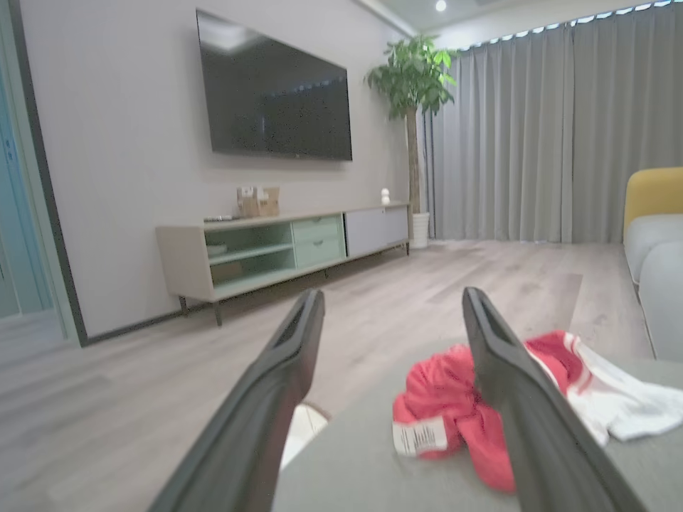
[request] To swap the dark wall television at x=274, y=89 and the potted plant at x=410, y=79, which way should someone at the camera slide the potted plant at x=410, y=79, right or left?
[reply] Left
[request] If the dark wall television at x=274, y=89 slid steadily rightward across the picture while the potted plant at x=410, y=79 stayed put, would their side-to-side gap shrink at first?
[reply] Yes
